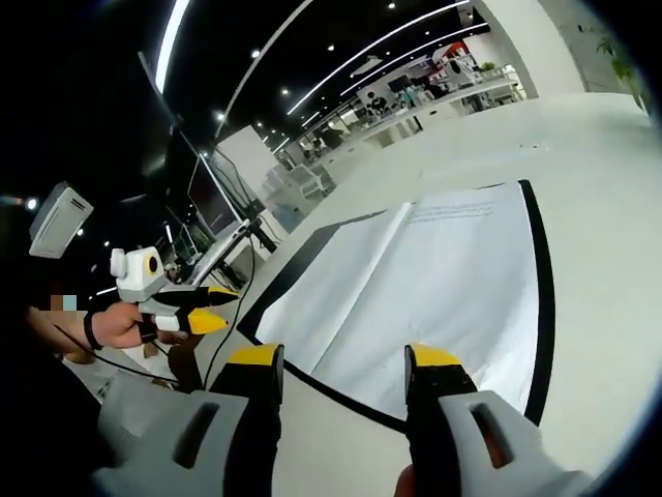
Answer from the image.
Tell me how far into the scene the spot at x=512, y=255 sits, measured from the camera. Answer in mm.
154
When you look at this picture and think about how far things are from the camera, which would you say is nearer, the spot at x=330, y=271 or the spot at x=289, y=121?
spot at x=330, y=271
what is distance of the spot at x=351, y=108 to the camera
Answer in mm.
4456
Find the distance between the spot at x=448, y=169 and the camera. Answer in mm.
392
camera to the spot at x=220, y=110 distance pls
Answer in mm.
2938
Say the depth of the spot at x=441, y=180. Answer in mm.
372
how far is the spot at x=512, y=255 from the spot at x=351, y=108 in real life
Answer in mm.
5557
